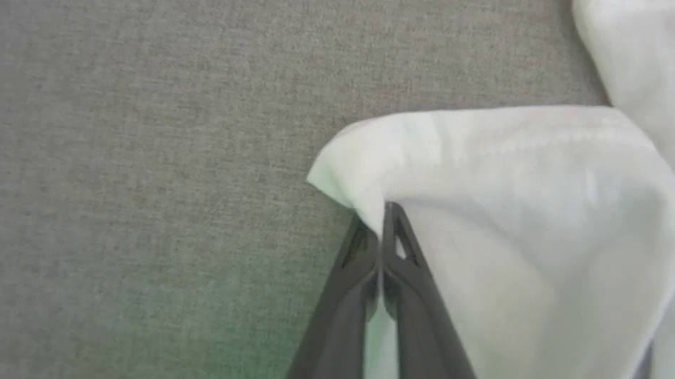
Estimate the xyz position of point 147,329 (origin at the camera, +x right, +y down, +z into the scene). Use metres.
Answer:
(-0.060, 0.044, 0.114)

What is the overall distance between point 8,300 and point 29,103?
0.067m

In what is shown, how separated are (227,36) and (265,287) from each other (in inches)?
3.31

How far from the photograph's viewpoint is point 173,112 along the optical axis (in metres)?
0.121

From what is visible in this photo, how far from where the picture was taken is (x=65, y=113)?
12.5 centimetres

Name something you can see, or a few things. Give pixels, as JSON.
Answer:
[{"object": "garment", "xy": [555, 230]}]

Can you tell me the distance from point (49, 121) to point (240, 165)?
6.9 cm

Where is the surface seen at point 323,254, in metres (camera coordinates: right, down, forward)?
(-0.004, 0.020, 0.109)

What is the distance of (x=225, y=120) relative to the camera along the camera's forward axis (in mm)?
119

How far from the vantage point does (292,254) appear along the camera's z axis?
0.111 m

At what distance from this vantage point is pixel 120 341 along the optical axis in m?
0.115

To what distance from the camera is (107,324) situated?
0.382ft

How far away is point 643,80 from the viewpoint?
0.342 feet

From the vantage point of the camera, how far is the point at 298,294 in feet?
0.357

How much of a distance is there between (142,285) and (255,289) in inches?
1.46
